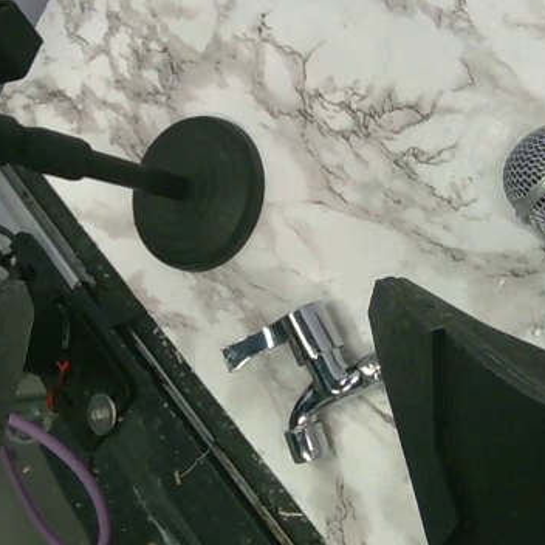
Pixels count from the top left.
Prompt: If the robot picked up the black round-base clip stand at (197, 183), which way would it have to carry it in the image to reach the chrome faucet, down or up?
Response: down

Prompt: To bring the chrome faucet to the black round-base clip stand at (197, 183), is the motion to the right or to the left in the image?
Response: left

